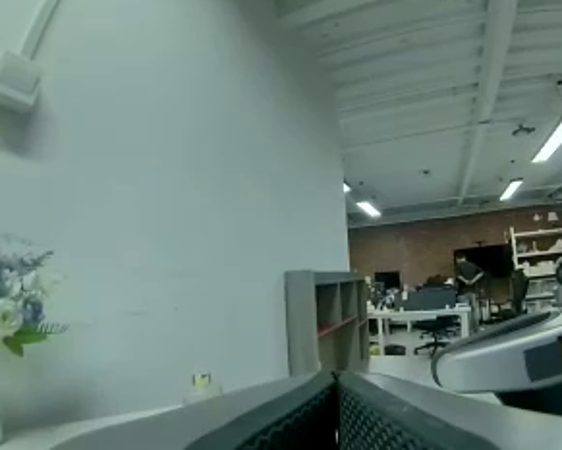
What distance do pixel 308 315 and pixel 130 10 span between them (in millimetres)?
1192

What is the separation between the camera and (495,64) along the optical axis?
157.0cm

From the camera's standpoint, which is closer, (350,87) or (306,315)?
(306,315)

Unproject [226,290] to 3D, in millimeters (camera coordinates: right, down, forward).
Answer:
(-182, 217, 964)

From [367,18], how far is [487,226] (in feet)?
9.790

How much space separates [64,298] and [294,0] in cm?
176.5

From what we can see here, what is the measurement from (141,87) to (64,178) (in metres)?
0.329

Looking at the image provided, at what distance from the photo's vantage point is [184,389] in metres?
0.744

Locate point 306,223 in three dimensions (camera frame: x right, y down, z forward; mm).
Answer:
(129, -10, 1510)

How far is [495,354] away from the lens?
0.126m

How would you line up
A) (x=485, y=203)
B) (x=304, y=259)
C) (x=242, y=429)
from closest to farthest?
(x=242, y=429) < (x=304, y=259) < (x=485, y=203)

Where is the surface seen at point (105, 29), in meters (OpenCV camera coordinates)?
(-0.457, -0.483, 0.623)

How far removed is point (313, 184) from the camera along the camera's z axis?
1.649 meters

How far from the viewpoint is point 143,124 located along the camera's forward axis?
0.739 metres

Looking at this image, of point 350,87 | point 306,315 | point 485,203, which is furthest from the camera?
point 485,203

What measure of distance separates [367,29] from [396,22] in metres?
0.195

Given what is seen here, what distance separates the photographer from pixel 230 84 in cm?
106.8

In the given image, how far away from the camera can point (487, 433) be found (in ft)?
0.169

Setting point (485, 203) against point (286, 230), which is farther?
point (485, 203)

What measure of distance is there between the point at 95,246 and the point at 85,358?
237 mm

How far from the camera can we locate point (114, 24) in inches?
25.34

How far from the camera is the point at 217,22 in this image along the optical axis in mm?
1007
